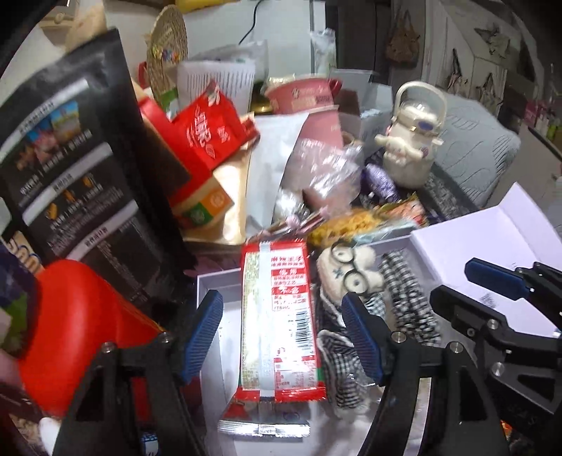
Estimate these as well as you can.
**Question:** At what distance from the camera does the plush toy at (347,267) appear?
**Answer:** 5.8 in.

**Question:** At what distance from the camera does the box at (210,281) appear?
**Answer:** 7.3 in.

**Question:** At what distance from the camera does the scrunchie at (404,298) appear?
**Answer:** 5.5 in.

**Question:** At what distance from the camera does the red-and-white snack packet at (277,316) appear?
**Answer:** 5.9 in.

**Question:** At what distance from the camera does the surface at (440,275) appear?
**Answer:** 6.4 in.

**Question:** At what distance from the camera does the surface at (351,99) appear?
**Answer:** 11.7 in.

